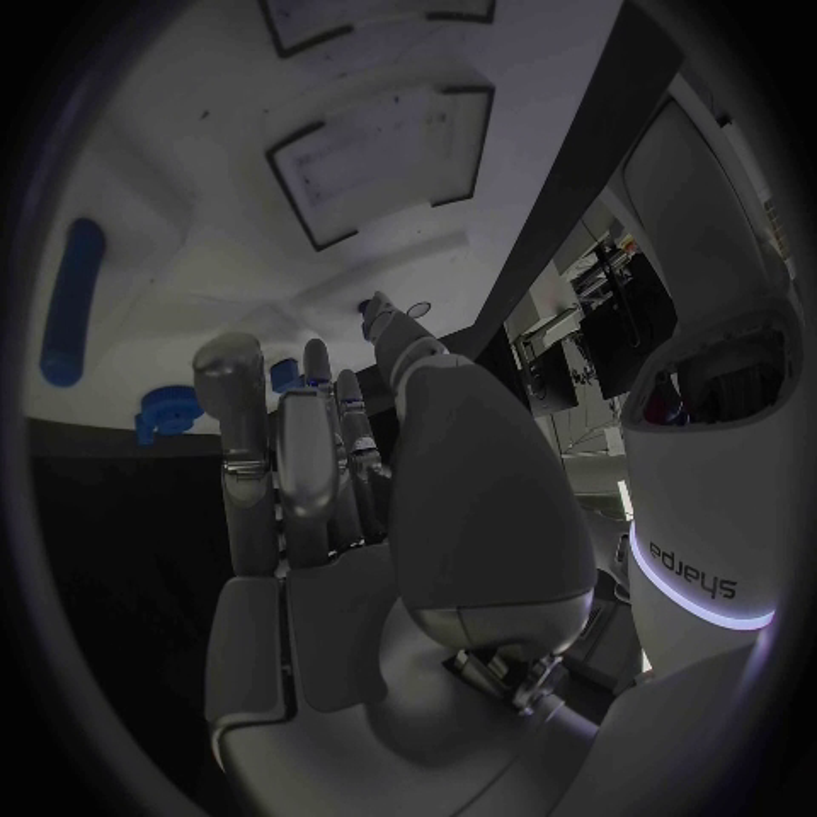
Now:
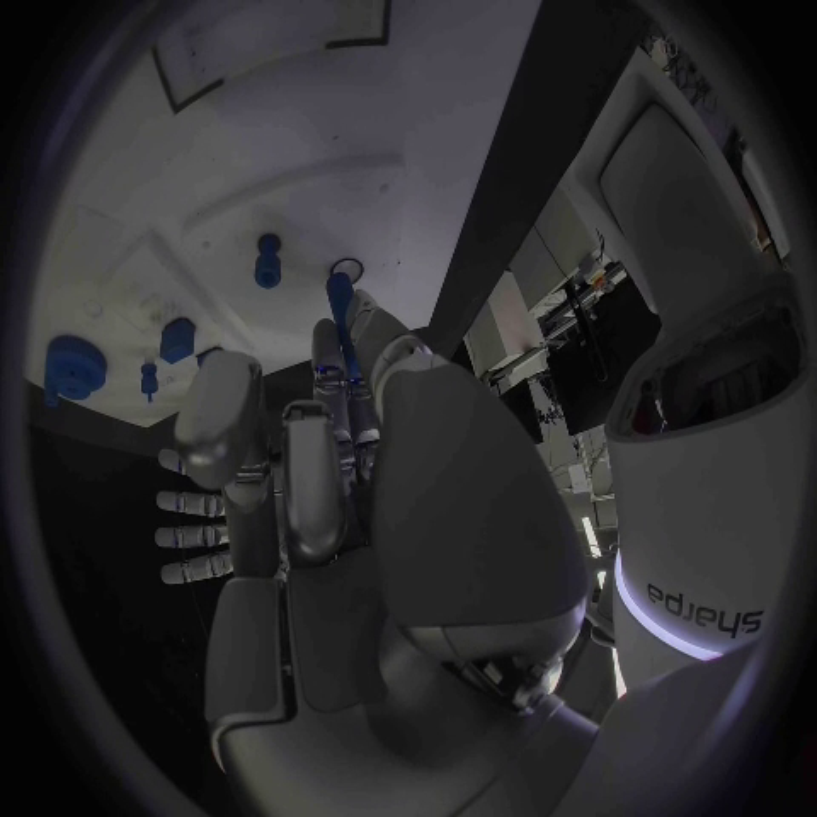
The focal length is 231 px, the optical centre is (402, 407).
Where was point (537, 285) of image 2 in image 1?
[568, 254]
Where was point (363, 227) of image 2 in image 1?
[434, 283]
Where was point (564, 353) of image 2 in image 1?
[597, 315]
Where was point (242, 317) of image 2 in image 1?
[333, 349]
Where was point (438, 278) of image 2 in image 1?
[484, 295]
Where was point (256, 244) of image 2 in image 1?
[356, 307]
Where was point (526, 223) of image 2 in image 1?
[557, 245]
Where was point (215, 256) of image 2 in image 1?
[321, 318]
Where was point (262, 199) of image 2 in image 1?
[365, 281]
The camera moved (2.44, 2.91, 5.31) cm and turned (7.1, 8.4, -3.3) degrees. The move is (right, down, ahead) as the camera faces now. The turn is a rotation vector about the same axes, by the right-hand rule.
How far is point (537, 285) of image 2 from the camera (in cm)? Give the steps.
Same point in image 1: (568, 254)
Lens distortion: too large to triangulate
Estimated depth ≈ 90.0 cm
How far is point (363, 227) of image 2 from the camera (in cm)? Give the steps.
Same point in image 1: (434, 283)
Lens distortion: too large to triangulate
Estimated depth ≈ 11.2 cm
